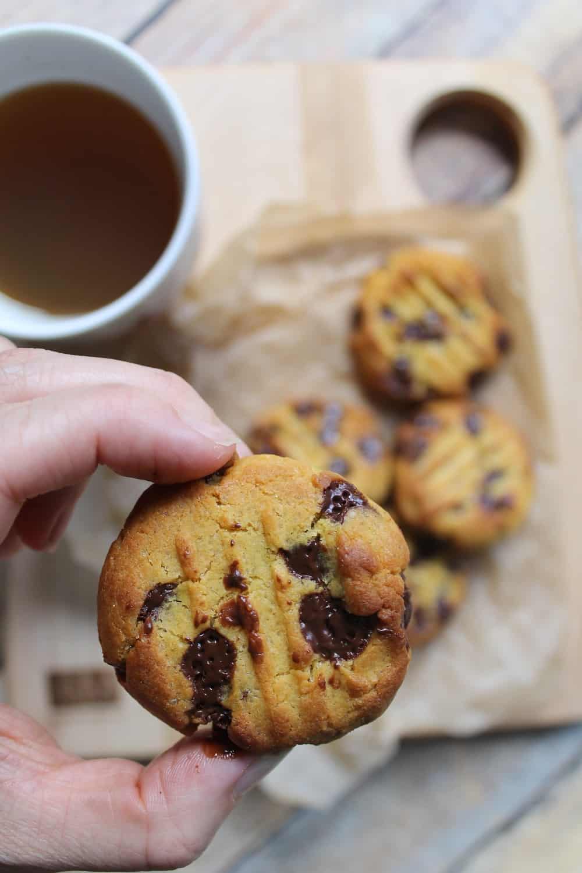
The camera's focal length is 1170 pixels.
Input: Please work out how wide the circular hole in cutting board at x=467, y=148 is. [inches] Tell me briefly.
Output: Close to 1.6 inches.
Input: Tell me the width of the melted chocolate chunk at x=209, y=675 in the real world. [inches] Answer in a sentence.
Output: I'd put it at 0.4 inches.
Input: Planning a pinch grasp on the cookie held in hand at x=258, y=604: how wide is it? [inches] Tell me briefly.
Output: Approximately 2.5 inches.
Input: Compute the real length of the melted chocolate chunk at x=209, y=675. [inches] Tell me briefly.
Output: Around 0.8 inches long.
Input: Where along the depth axis is the cookie held in hand at x=258, y=604, counting from the camera? [inches] Tell me briefly.
Output: 10.0 inches or so.
